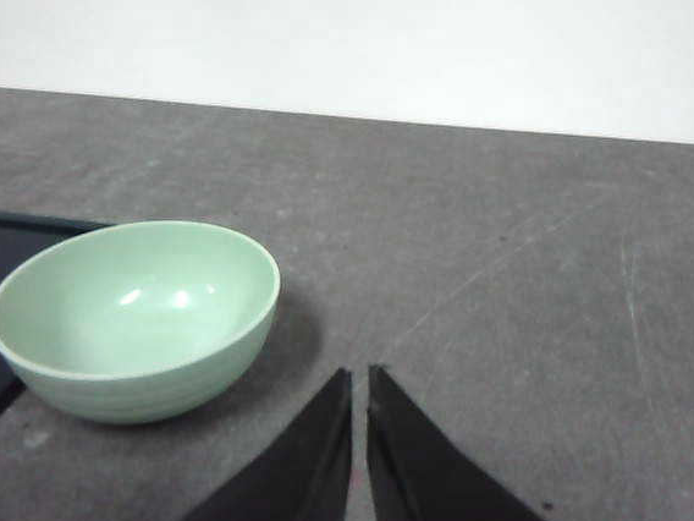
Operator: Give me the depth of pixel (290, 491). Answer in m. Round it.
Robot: Roughly 0.08 meters.
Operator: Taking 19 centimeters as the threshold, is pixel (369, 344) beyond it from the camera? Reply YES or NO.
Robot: YES.
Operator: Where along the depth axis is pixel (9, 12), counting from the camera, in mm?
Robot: Roughly 708 millimeters.
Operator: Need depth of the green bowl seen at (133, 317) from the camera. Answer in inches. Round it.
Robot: Roughly 14 inches.
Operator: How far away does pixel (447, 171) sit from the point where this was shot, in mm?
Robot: Roughly 571 millimeters.
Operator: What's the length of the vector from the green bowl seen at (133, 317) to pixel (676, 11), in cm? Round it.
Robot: Roughly 64 centimeters.
